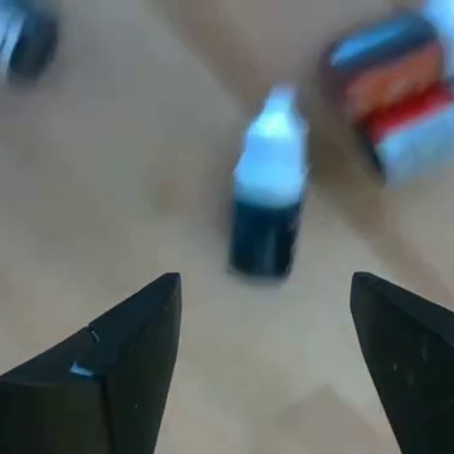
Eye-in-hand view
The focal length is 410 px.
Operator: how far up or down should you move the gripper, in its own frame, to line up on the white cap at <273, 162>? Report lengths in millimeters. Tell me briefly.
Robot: It's 35 millimeters up in the gripper's frame.
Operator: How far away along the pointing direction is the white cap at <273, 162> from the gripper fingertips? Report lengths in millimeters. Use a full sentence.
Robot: Along the tool axis, the white cap at <273, 162> sits beyond the tool tip by 6 millimeters.
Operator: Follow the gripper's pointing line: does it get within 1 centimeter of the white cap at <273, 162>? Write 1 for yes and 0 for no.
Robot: 0
